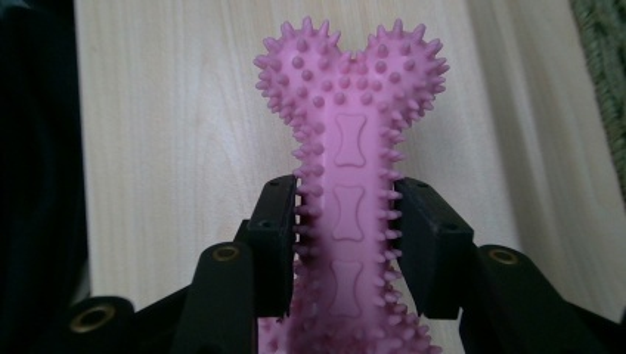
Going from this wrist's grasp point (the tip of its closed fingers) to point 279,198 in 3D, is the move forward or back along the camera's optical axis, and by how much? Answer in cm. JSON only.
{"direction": "back", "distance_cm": 3.1}

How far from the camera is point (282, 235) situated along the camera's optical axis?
0.068 m

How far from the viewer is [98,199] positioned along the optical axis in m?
0.158

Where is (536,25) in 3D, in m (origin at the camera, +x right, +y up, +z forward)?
(0.103, 0.070, 0.147)

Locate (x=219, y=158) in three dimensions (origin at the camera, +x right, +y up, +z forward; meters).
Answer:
(-0.045, 0.009, 0.154)

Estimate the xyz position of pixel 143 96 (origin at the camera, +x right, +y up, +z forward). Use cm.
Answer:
(-8.6, 4.1, 16.2)

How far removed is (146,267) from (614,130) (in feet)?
0.706

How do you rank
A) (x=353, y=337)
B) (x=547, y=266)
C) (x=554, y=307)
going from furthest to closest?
(x=547, y=266) > (x=353, y=337) > (x=554, y=307)

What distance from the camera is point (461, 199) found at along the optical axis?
0.141m

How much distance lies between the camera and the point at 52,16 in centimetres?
27.7

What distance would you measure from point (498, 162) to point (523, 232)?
3.1 cm

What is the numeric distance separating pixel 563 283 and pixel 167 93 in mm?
200

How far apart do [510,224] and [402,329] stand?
90mm

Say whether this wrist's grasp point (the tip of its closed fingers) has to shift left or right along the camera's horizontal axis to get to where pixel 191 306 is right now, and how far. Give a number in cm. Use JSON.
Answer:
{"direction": "left", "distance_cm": 2.8}

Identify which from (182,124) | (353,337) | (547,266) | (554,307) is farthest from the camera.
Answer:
(182,124)

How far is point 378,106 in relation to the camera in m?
0.080

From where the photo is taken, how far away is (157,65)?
16.4cm

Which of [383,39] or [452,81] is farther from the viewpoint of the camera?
[452,81]

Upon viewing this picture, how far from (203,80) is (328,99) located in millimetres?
102

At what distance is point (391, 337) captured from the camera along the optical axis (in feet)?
0.244

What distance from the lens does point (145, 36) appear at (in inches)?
6.56

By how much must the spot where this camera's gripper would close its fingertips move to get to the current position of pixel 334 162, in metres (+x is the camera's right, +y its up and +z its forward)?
(-0.003, 0.010, -0.032)

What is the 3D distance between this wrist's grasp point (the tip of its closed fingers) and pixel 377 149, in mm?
36

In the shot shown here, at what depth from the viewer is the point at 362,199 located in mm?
78

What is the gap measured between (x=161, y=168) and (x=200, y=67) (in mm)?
55

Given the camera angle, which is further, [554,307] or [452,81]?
[452,81]

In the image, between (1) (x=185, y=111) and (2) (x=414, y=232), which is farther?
(1) (x=185, y=111)
